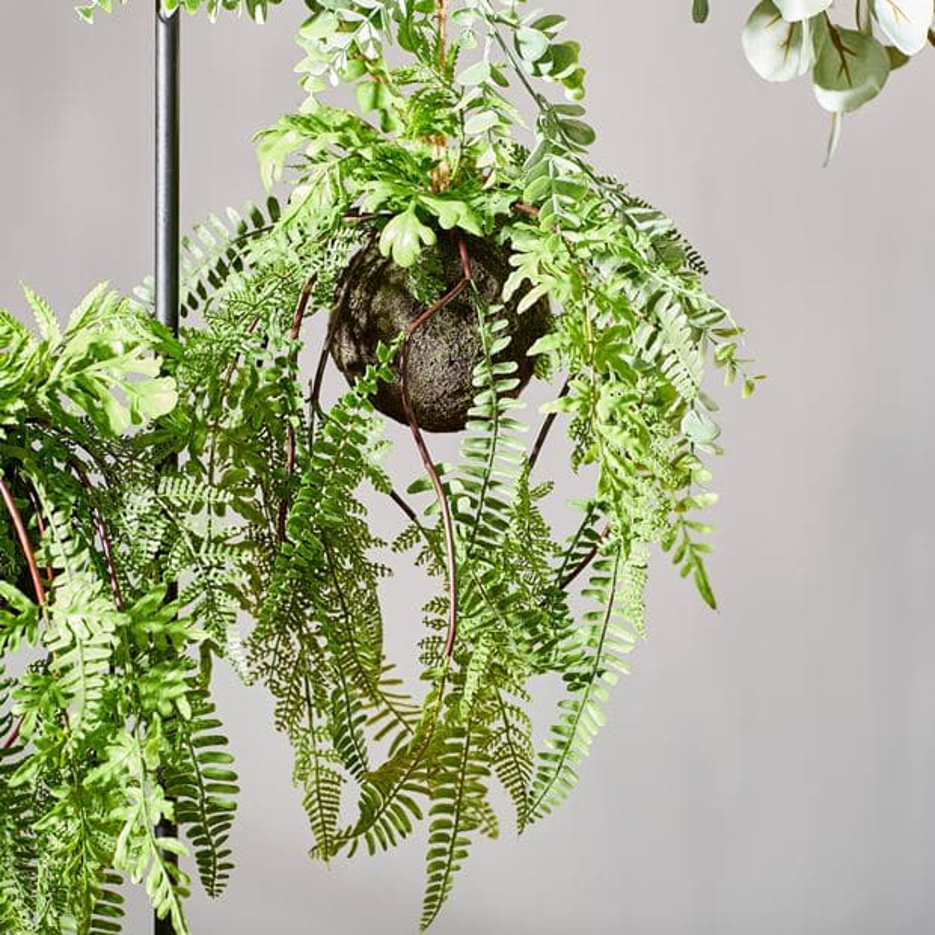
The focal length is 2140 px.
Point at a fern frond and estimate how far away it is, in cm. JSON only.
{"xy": [584, 686], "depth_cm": 127.0}
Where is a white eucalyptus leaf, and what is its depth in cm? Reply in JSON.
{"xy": [849, 71], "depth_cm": 102.6}
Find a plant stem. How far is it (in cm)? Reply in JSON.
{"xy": [427, 453], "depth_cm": 122.0}
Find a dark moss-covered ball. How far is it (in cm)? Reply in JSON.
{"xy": [436, 340], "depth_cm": 130.2}
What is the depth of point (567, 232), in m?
1.23
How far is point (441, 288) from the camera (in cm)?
129.2
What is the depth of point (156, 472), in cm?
123.9
